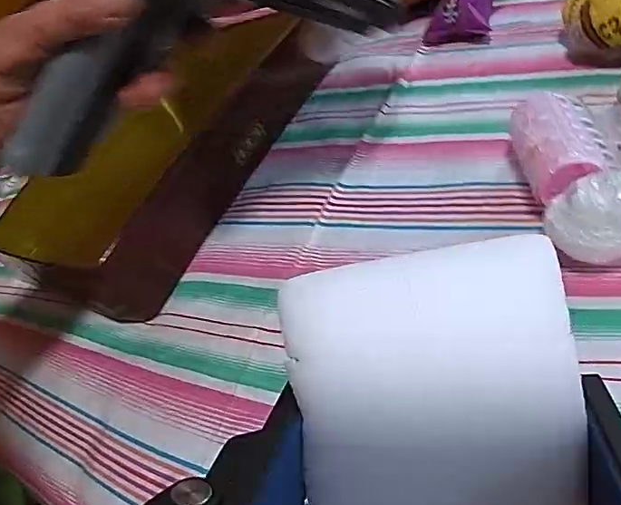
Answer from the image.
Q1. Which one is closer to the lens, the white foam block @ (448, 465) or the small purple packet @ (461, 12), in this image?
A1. Comparing how far the white foam block @ (448, 465) and the small purple packet @ (461, 12) are from the camera, the nearer is the white foam block.

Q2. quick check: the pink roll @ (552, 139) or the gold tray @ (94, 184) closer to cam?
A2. The nearer to the camera, of the pink roll @ (552, 139) and the gold tray @ (94, 184), is the pink roll.

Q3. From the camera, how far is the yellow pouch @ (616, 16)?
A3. The camera is separated from the yellow pouch @ (616, 16) by 26.8cm.

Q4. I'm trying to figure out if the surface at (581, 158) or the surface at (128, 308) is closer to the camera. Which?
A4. Of the surface at (128, 308) and the surface at (581, 158), the one nearer the lens is the surface at (581, 158).

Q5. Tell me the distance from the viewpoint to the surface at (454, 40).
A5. Along the camera's viewing axis, the surface at (454, 40) is 39.4cm out.

